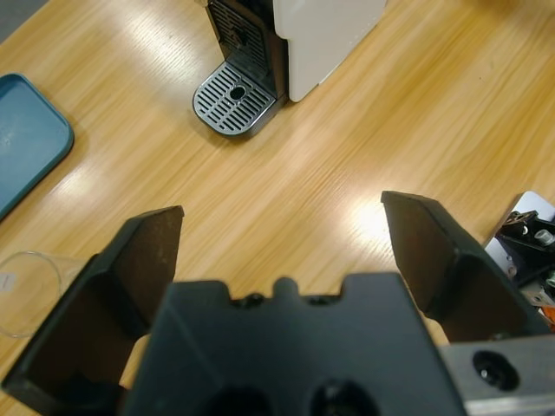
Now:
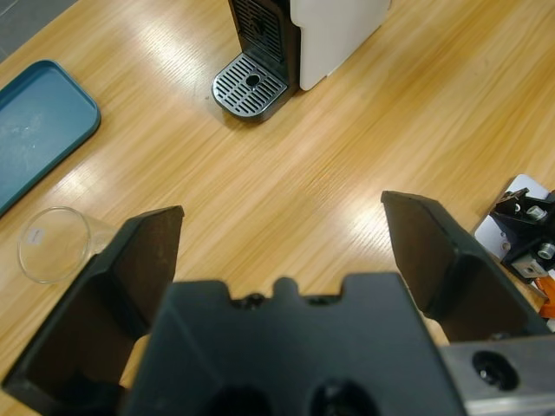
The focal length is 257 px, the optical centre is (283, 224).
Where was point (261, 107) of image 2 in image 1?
[247, 124]
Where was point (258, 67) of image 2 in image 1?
[243, 77]
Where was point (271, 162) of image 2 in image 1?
[261, 182]
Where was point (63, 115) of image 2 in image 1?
[34, 135]
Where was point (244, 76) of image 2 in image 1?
[228, 88]
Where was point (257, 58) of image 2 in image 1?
[241, 68]
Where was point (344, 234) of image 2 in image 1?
[341, 260]
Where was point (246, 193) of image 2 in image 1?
[235, 218]
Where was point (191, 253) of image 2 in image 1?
hidden
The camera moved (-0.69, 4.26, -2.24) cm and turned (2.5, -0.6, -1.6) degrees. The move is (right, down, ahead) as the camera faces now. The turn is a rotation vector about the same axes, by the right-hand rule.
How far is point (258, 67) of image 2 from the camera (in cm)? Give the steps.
In image 1: (243, 77)
Lens distortion: small
Corrected for the turn = (243, 77) rotated by (-2.5, 0.6, 1.6) degrees = (251, 91)
Shift in y = 91 − 67 = 24 px
Pixels from centre = 91 − 224 = -133 px
Depth = (focal length × move down − pixels from centre × move ahead) ÷ shift = (257 × 4.26 − (-133) × (-2.24)) ÷ 24 = (1094.82 − 297.92) ÷ 24 = 796.9 ÷ 24 = 33.2 cm
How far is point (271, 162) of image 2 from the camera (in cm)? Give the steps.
In image 1: (261, 182)
Lens distortion: small
Corrected for the turn = (261, 182) rotated by (-2.5, 0.6, 1.6) degrees = (265, 193)
Shift in y = 193 − 162 = 31 px
Pixels from centre = 193 − 224 = -31 px
Depth = (focal length × move down − pixels from centre × move ahead) ÷ shift = (257 × 4.26 − (-31) × (-2.24)) ÷ 31 = (1094.82 − 69.44) ÷ 31 = 1025.38 ÷ 31 = 33.1 cm
